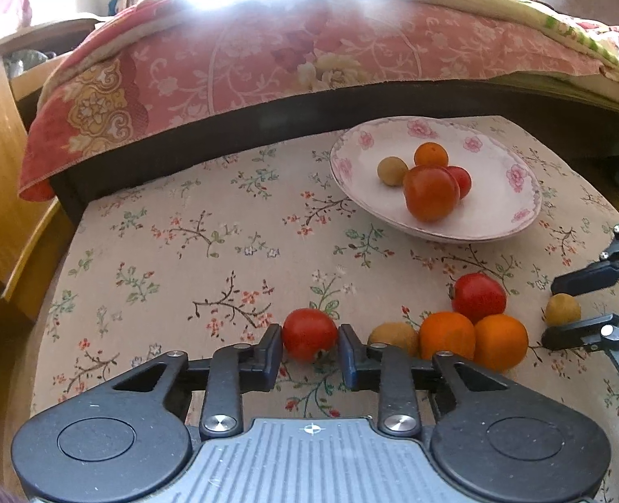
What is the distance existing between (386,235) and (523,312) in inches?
4.58

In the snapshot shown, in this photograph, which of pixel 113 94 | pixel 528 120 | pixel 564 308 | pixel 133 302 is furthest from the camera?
pixel 528 120

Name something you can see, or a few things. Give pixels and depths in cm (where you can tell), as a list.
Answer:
- flowered white plate (436, 232)
- pink floral quilt (252, 68): 27.9 cm
- small red tomato (309, 334): 14.2 cm

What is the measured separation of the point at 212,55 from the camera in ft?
0.865

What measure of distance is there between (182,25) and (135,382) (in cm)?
34.0

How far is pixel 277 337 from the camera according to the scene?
134 millimetres

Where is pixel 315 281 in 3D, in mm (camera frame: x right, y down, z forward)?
(4, 19, 200)

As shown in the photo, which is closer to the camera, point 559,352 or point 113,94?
point 559,352

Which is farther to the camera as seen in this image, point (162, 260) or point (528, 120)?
point (528, 120)

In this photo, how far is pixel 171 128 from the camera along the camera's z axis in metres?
0.284

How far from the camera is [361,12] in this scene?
0.271 meters

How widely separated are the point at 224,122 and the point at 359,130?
144 millimetres

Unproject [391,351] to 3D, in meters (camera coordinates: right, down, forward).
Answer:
(0.030, 0.036, 0.104)

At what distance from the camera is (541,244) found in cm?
20.1

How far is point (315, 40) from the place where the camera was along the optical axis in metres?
0.277

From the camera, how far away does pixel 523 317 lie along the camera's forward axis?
163 mm

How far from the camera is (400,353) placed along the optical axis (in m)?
0.101

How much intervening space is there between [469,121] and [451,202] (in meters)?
0.236
